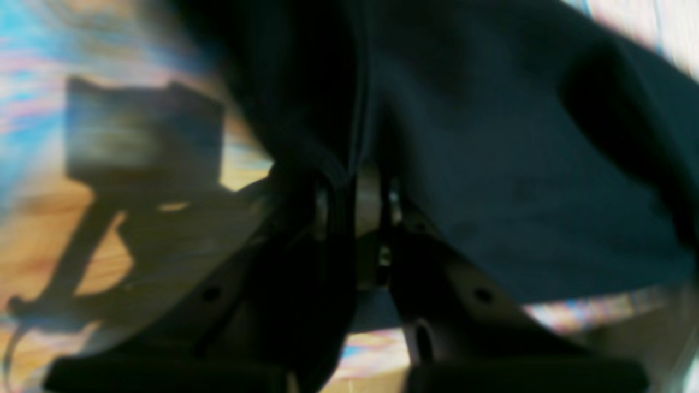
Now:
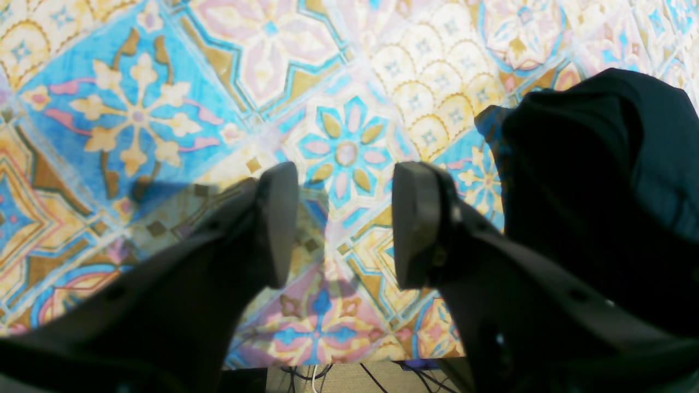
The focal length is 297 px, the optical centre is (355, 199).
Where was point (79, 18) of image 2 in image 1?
out of view
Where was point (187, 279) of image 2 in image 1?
on the gripper
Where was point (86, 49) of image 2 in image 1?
out of view
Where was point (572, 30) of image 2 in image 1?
out of view
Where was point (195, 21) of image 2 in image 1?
out of view
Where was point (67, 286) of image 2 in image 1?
out of view
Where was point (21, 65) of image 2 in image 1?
out of view
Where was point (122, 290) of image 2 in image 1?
on the gripper
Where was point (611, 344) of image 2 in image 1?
on the gripper
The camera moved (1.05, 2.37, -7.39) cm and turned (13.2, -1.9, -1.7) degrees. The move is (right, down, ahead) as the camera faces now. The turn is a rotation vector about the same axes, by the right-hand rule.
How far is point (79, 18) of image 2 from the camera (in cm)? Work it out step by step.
Match in image 1: out of view, so can't triangulate
Depth ≈ 15.0 cm
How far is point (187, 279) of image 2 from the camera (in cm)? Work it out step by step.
Match in image 1: it moves with the camera, so can't triangulate
Depth ≈ 6.7 cm
